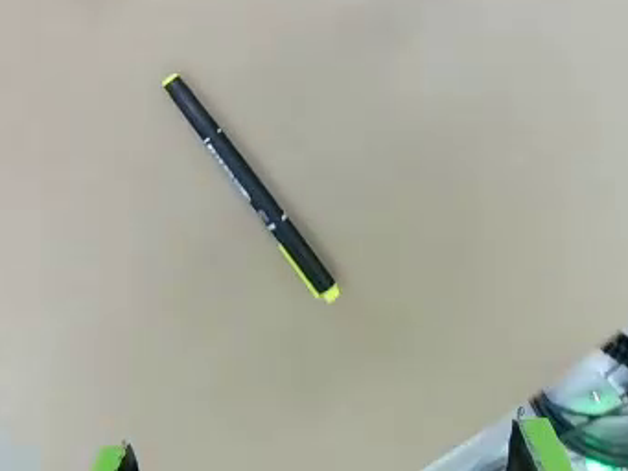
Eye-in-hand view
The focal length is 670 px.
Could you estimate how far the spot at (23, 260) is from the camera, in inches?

13.4

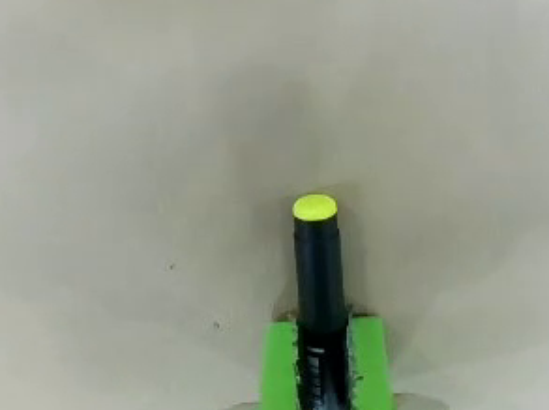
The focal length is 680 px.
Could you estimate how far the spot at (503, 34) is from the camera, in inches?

4.9

